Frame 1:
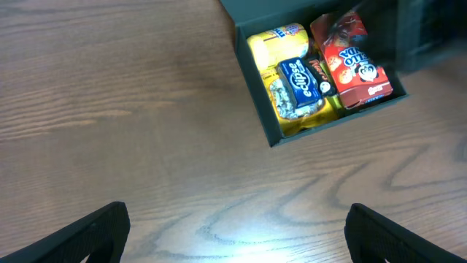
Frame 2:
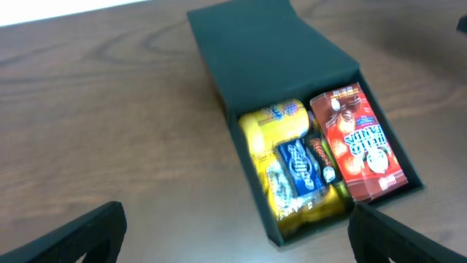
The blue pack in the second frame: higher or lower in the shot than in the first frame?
lower
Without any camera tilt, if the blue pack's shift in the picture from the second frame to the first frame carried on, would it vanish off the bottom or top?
top
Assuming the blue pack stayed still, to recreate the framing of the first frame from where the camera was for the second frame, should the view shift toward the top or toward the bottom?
toward the bottom
